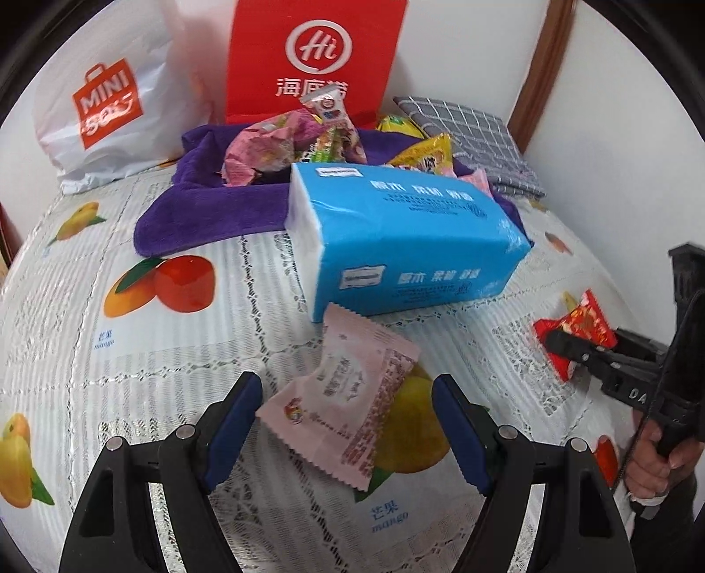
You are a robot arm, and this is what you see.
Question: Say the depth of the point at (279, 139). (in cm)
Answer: roughly 19.5 cm

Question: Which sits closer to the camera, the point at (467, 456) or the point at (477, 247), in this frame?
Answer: the point at (467, 456)

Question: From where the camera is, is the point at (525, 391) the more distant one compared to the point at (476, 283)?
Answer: no

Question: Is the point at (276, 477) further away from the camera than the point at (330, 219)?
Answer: no

